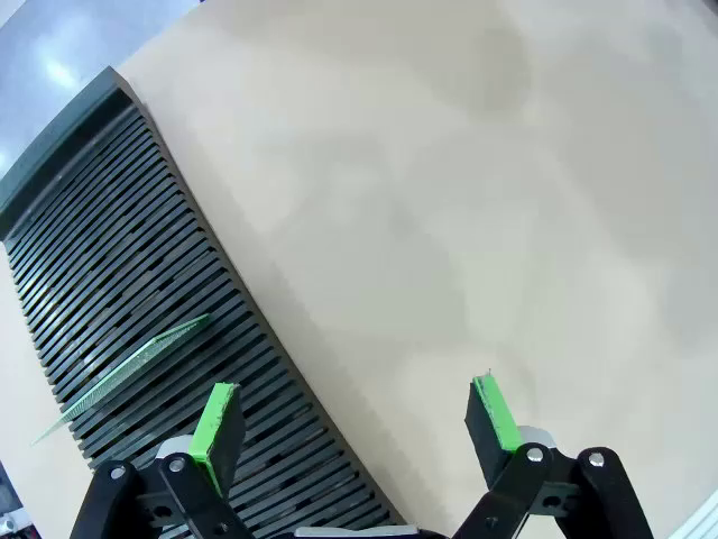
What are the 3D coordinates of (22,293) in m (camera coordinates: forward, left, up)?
(0.253, 0.275, -0.015)

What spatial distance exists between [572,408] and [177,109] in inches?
14.13

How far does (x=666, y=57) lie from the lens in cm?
24.7

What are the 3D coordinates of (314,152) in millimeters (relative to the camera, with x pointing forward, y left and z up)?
(265, 29, 83)

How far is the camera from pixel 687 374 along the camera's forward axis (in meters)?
0.219

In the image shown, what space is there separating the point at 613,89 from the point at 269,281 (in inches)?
11.60

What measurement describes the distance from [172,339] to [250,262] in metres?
0.072

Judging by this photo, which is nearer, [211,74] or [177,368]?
[177,368]

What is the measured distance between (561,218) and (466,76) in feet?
0.394

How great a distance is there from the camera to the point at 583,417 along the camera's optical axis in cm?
22.6

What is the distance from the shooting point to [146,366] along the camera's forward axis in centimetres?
23.6

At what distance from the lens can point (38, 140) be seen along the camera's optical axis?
243 mm

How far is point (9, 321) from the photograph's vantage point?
0.267m

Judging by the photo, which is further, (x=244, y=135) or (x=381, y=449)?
(x=244, y=135)

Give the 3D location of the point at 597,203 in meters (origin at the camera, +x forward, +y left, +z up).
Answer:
(0.242, -0.163, 0.049)

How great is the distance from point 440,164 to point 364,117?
0.203 ft

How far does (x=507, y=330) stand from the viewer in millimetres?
239

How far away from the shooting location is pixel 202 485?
3.30 inches

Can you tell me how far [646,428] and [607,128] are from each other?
21.6 centimetres

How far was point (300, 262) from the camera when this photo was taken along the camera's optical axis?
0.257 metres

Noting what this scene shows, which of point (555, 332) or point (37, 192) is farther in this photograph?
point (37, 192)
